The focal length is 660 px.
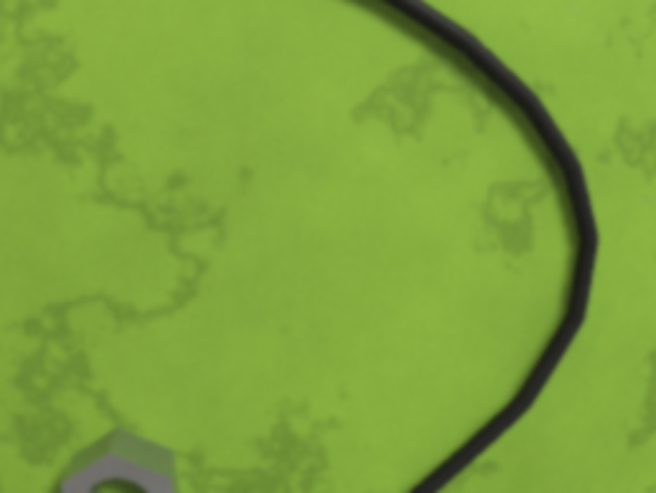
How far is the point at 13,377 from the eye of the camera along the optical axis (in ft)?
0.572

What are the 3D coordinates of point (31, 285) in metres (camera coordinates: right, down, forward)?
(-0.083, 0.011, 0.171)

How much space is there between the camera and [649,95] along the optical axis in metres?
0.191

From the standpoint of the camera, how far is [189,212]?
0.573 feet

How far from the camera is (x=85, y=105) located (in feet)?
0.540

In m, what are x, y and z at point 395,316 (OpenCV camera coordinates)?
(0.020, 0.020, 0.190)

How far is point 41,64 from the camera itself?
0.160m

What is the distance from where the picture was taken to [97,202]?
0.557 ft

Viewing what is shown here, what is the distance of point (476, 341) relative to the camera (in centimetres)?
19.6

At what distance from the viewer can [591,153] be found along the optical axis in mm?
191

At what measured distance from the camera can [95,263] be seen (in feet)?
0.566
